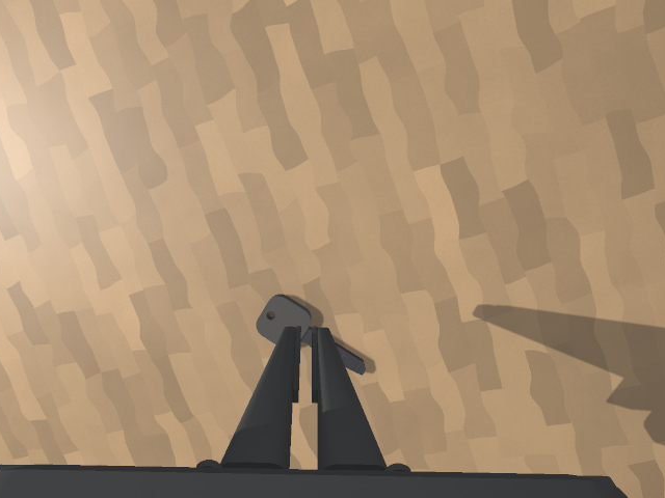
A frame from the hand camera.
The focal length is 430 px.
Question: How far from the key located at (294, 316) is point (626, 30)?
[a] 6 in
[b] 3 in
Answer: [a] 6 in

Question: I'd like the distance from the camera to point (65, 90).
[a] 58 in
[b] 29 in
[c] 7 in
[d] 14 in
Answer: [c] 7 in

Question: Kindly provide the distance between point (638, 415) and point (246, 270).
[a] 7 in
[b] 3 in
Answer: [a] 7 in

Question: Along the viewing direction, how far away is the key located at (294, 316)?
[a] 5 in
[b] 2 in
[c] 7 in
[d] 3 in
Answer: [c] 7 in

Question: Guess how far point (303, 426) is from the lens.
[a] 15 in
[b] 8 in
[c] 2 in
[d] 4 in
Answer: [b] 8 in

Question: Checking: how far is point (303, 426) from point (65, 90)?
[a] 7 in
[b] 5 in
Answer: [a] 7 in

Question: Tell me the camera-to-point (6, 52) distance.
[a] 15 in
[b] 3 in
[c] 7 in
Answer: [c] 7 in

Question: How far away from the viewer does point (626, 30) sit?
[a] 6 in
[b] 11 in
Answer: [a] 6 in

